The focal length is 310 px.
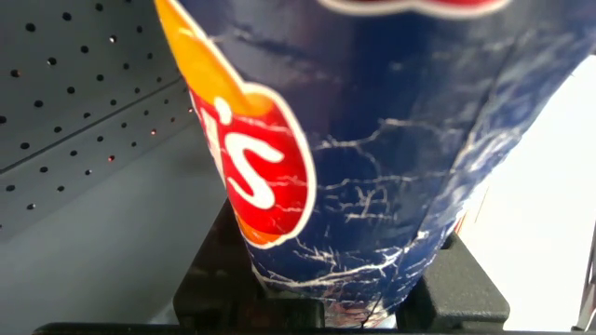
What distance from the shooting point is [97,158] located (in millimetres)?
285

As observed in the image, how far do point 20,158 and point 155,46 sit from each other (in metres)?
0.145

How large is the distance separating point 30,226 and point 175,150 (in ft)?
0.469

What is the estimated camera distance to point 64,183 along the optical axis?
0.270 metres

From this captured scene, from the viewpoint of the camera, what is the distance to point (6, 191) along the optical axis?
237 millimetres

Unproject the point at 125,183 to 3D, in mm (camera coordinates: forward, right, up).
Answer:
(306, -175, -13)

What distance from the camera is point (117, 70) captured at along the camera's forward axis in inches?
10.56

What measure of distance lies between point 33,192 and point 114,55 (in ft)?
0.438

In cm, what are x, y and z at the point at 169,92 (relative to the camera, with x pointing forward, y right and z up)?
(32.1, -13.7, 8.3)

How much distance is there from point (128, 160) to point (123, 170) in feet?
0.037

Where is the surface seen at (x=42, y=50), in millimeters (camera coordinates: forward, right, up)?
(220, -187, 88)

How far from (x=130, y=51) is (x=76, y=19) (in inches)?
1.84

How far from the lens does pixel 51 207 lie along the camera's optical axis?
0.268 meters

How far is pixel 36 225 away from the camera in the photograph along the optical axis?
0.859 ft

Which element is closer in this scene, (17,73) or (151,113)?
(17,73)

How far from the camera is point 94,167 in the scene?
28.7cm

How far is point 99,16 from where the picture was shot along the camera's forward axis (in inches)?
9.43

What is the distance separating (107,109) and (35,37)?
7.4cm

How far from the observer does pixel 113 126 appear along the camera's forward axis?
0.936 ft
